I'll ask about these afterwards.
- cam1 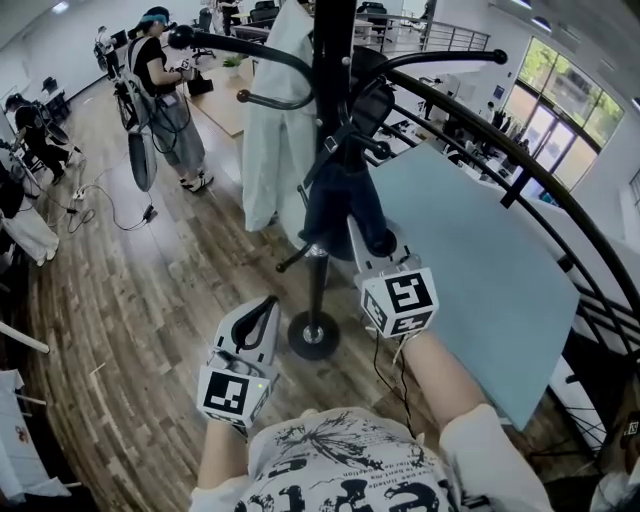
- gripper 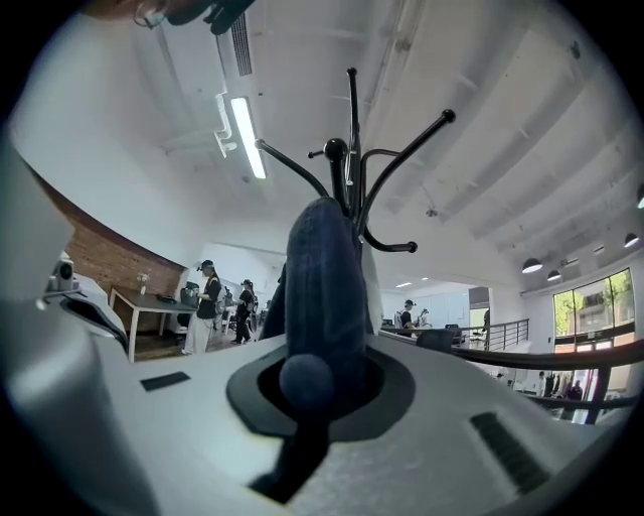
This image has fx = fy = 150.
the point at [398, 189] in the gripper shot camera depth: 8.3 feet
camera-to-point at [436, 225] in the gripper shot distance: 10.2 feet
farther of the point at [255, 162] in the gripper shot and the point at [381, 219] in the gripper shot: The point at [381, 219] in the gripper shot
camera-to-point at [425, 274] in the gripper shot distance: 11.1 feet
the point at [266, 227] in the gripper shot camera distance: 10.4 feet
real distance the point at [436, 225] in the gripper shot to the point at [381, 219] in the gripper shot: 4.5 feet
